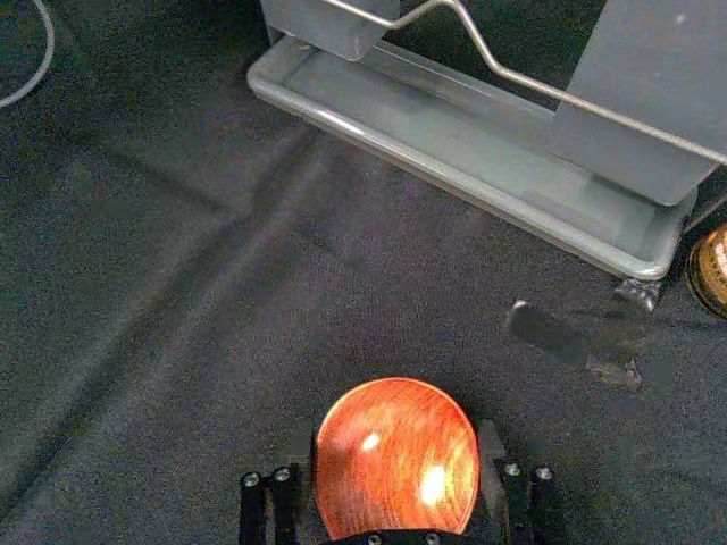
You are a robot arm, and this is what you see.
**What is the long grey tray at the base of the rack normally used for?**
Catching drips or holding items

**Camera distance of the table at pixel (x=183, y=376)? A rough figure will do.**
about 20 cm

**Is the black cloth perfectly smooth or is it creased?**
The black cloth is creased.

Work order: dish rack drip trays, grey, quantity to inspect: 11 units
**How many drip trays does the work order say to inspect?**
The work order says to inspect 11 units.

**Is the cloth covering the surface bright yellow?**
No, it's black.

